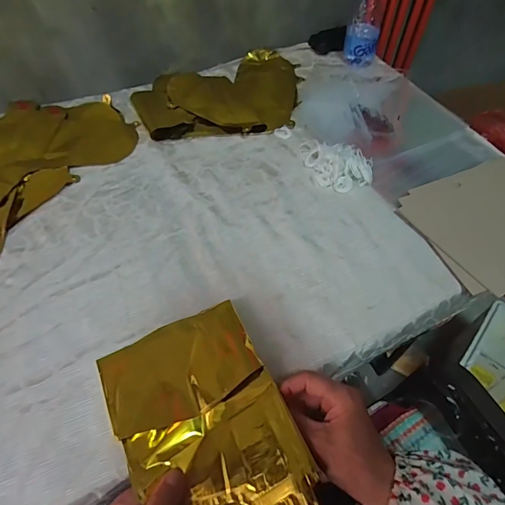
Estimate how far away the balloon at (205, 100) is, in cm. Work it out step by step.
Edges: (140, 121), (300, 79)
True span ~ 30.4 cm
Span in the image = sqrt((300 - 140)**2 + (121 - 79)**2) = 165 px
Focal length ~ 360 px
Distance from the camera = focal length * true span / span in the image = 360 * 30.4 / 165 = 66.3 cm
